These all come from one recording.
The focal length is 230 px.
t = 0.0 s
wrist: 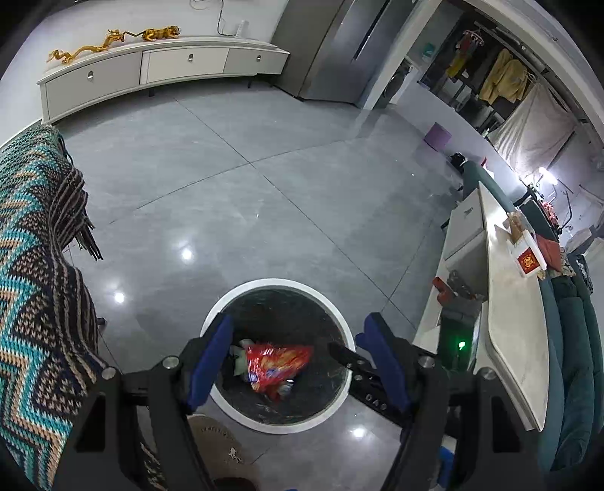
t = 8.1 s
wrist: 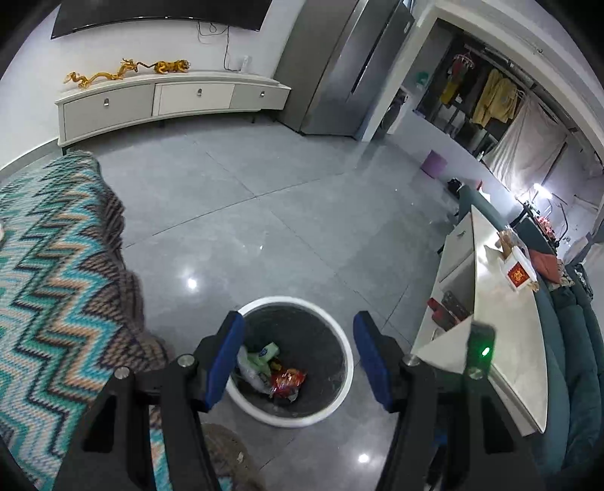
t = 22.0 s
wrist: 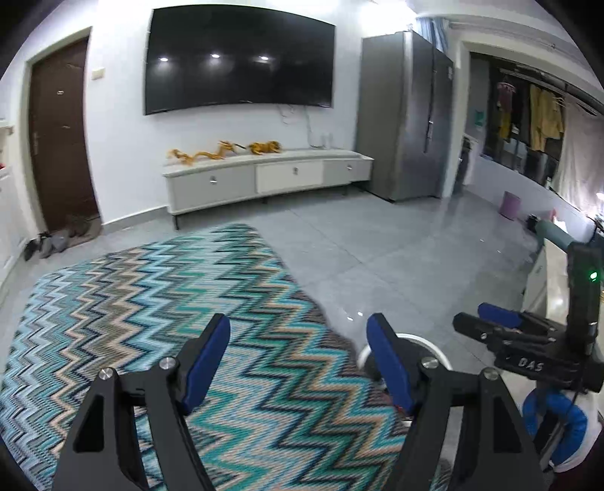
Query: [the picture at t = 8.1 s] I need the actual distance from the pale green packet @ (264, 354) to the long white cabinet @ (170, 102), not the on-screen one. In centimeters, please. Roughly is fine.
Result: 150cm
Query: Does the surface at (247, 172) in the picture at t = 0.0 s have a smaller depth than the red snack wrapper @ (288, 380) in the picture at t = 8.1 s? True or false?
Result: False
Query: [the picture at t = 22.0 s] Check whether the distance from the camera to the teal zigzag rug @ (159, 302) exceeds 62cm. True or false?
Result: False
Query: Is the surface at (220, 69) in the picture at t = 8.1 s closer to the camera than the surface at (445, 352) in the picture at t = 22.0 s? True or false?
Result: False
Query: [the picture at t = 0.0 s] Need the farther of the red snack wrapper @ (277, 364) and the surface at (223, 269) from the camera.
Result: The surface at (223, 269)
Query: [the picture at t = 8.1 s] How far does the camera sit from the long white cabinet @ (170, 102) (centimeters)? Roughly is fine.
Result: 105cm
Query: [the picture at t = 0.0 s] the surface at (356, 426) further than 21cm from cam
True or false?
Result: True
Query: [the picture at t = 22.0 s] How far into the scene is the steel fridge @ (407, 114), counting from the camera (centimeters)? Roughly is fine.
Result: 157cm
